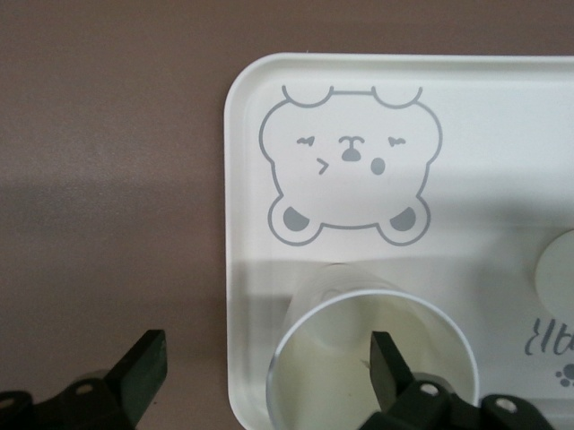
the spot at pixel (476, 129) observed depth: 19.7 centimetres
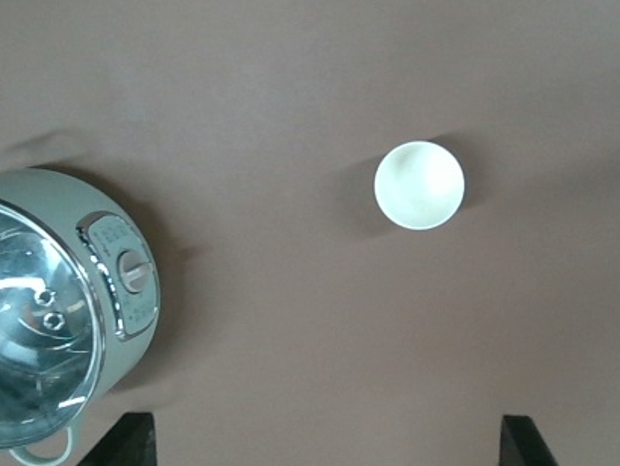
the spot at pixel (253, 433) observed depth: 67.8 centimetres
